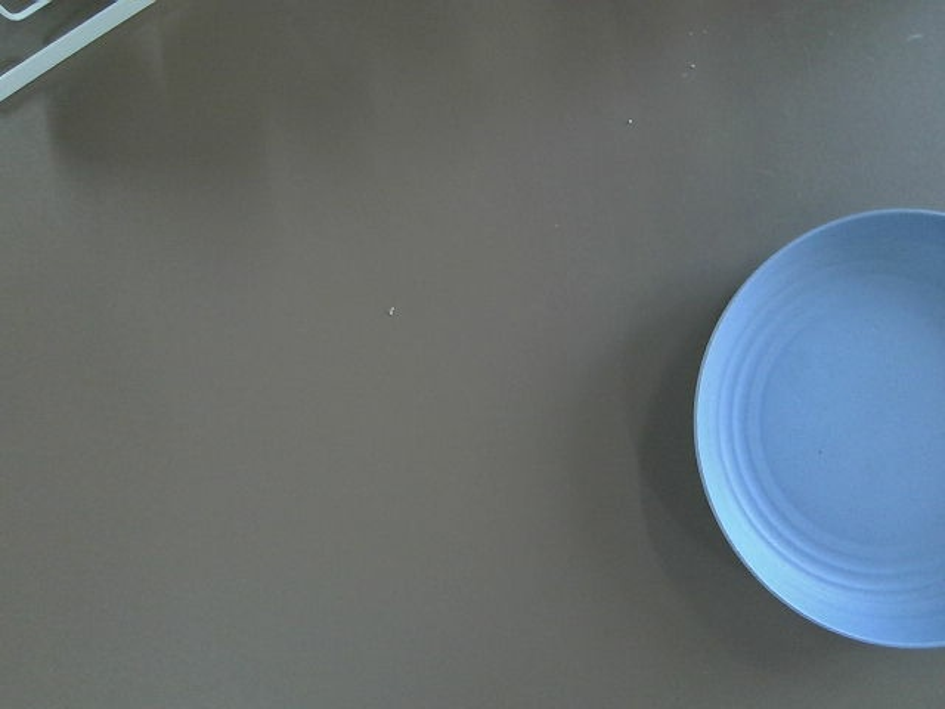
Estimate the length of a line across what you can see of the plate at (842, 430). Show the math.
Physical size: about 20.6 cm
Edges: (819, 228), (819, 624)
Size in pixels = 624 - 228 = 396 px
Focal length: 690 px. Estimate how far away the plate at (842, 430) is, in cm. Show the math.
Depth = focal length * physical size / size in pixels = 690 * 20.6 / 396 = 35.9 cm
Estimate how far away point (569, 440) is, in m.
0.380
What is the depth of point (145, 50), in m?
0.393
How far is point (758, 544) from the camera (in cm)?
36.6
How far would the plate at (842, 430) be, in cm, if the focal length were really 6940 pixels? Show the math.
Depth = focal length * physical size / size in pixels = 6940 * 20.6 / 396 = 361.0 cm
